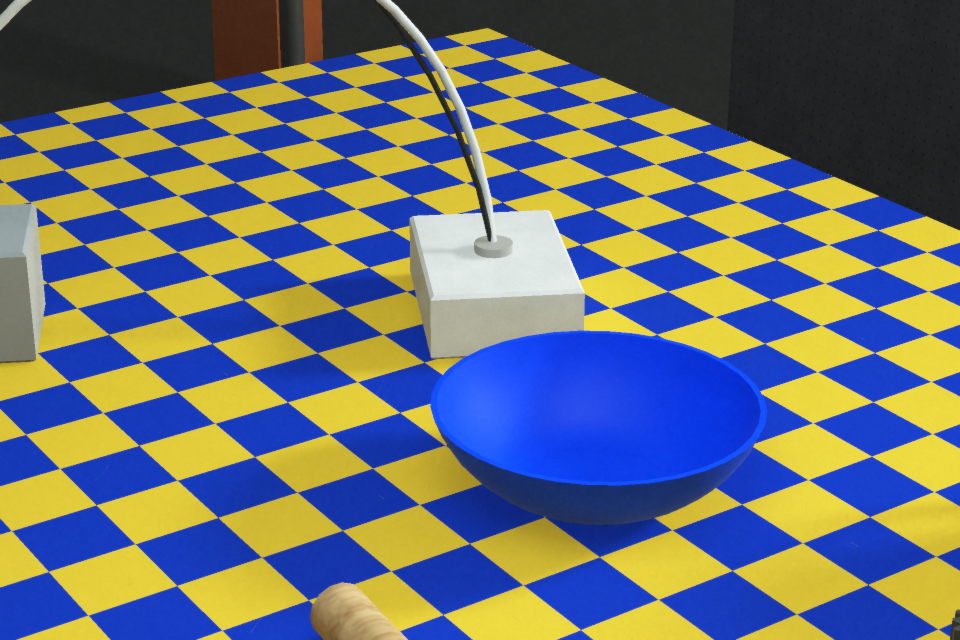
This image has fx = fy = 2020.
Query: Range to point (735, 467)?
Result: 90.3 centimetres
Query: Range to point (403, 237)?
Result: 123.5 centimetres
Query: Range to the bowl near (598, 423)?
Result: 99.8 centimetres
Query: Range to point (478, 139)?
Result: 139.5 centimetres
